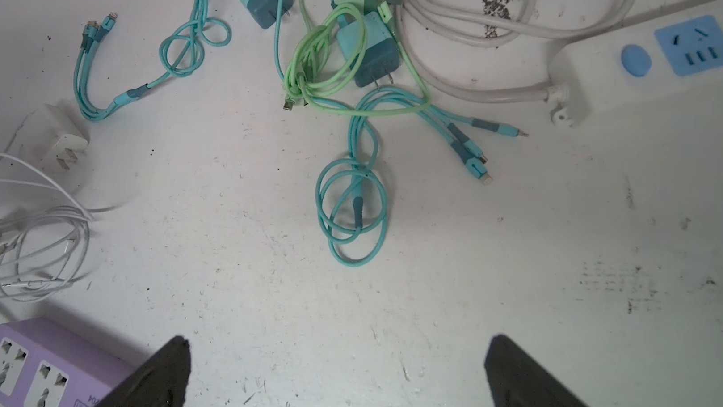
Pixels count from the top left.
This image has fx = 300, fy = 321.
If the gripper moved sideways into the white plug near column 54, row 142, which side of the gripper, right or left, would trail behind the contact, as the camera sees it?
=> Right
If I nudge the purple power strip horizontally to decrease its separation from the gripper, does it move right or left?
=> Right
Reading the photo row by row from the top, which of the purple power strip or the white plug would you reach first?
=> The white plug
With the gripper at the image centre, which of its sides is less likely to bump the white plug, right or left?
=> Right
